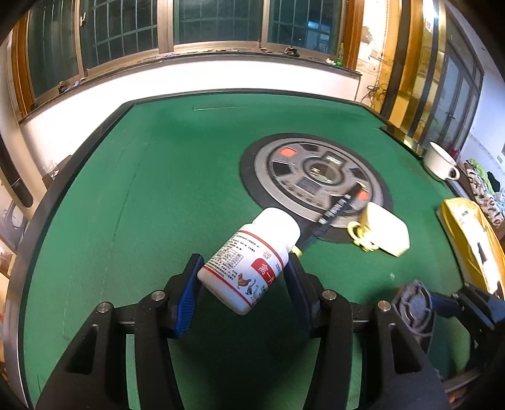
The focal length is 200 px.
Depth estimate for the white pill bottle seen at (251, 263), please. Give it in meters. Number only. 0.091
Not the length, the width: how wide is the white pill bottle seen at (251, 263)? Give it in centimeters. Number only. 3.2
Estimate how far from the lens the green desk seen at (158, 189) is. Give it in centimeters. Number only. 21.7
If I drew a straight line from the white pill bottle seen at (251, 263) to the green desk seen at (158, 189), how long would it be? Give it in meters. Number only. 0.172
